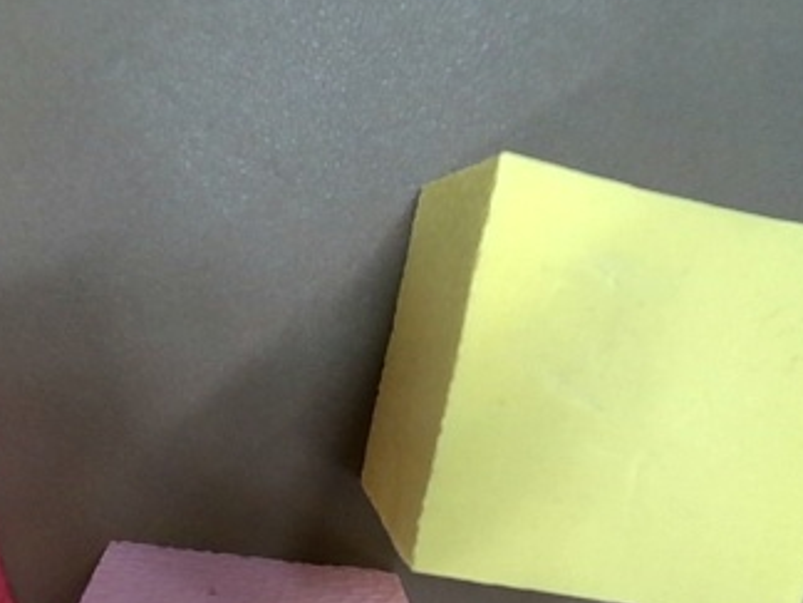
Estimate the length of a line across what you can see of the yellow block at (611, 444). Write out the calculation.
True span: about 5.9 cm
Edges: (576, 595), (671, 197)
Span in the image = sqrt((671 - 576)^2 + (595 - 197)^2) = 409 px
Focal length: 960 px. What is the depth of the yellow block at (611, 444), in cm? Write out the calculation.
Distance = focal length * true span / span in the image = 960 * 5.9 / 409 = 13.8 cm
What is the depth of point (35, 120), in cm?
18.0
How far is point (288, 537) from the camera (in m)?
0.200
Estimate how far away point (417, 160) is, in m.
0.187
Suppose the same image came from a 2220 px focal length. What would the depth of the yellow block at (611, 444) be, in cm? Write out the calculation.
Distance = focal length * true span / span in the image = 2220 * 5.9 / 409 = 32.0 cm
